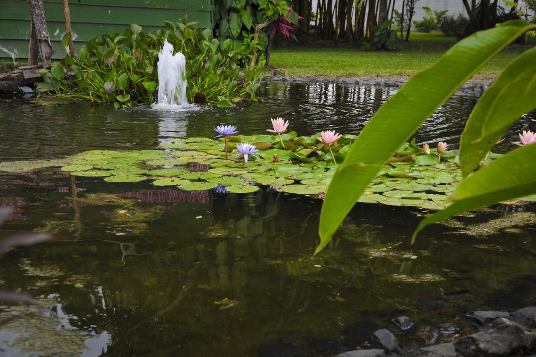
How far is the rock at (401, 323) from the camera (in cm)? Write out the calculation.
Edges: (397, 317), (409, 328)
Physical size ≈ 4.1 cm
Size in pixels = √((409 - 397)² + (328 - 317)²) = 16 px
Focal length ≈ 510 px
Depth = focal length × physical size / size in pixels = 510 × 4.1 / 16 = 130.7 cm
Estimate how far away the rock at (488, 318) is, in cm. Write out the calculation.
Edges: (466, 315), (510, 315)
Physical size ≈ 10.8 cm
Size in pixels = 510 - 466 = 44 px
Depth = focal length × physical size / size in pixels = 510 × 10.8 / 44 = 125.2 cm
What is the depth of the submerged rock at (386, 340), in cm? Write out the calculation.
Edges: (378, 329), (397, 351)
Physical size ≈ 6.5 cm
Size in pixels = √((397 - 378)² + (351 - 329)²) = 29 px
Depth = focal length × physical size / size in pixels = 510 × 6.5 / 29 = 114.3 cm
